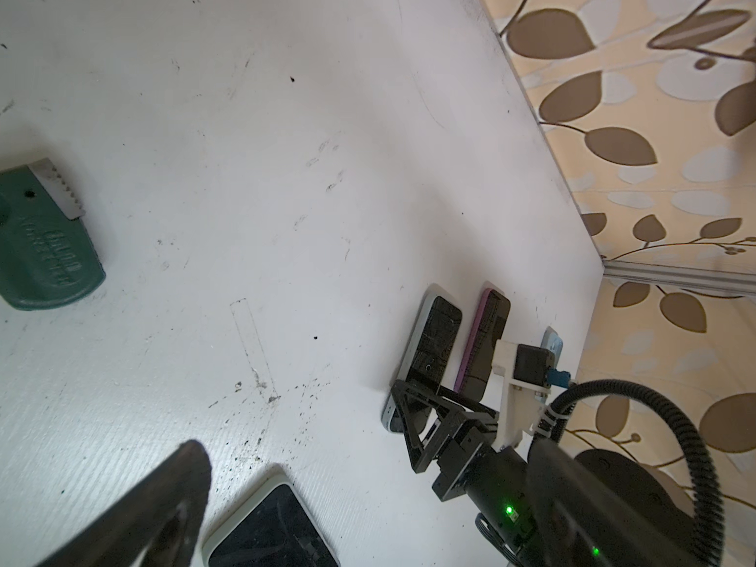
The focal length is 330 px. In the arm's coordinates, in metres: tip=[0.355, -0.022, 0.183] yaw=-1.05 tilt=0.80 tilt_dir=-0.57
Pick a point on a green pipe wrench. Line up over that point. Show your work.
Green pipe wrench: at (8, 217)
Spot straight below the gripper: (194, 330)
Gap right in the picture ≈ -0.077 m
Gap up in the picture ≈ 0.068 m
Picture right, in the arm's axes = (cos(yaw), sin(yaw)) = (cos(-1.05), sin(-1.05)) = (0.498, -0.867)
Picture up, in the arm's axes = (-sin(yaw), cos(yaw)) = (0.867, 0.498)
Move = gap right · picture right + gap up · picture up = -0.077 · (0.498, -0.867) + 0.068 · (0.867, 0.498) = (0.021, 0.101) m
New position = tip + move = (0.355, -0.022) + (0.021, 0.101) = (0.376, 0.079) m
Length of the move = √(0.021² + 0.101²) = 0.103 m
Lined up already (within 0.02 m)? 0.103 ≥ 0.02, so no
